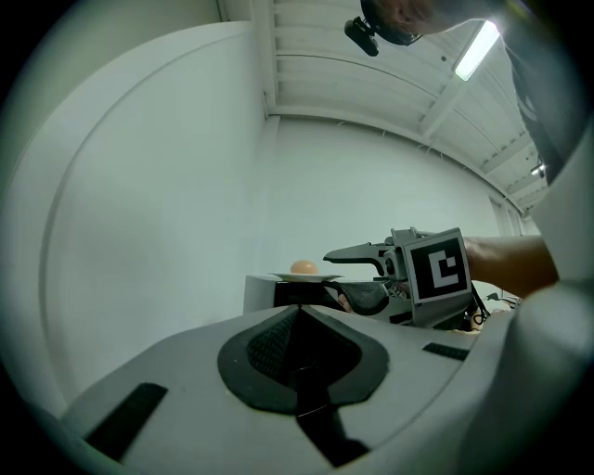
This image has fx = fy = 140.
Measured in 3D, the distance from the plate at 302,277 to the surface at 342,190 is 109.7 centimetres.
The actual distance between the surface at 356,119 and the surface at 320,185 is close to 101.3 centimetres.
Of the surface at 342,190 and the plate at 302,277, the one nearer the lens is the plate at 302,277.
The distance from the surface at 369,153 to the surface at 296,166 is 81.0 centimetres.
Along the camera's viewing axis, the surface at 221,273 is 67.8 centimetres out.
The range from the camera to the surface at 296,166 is 118.2 centimetres.
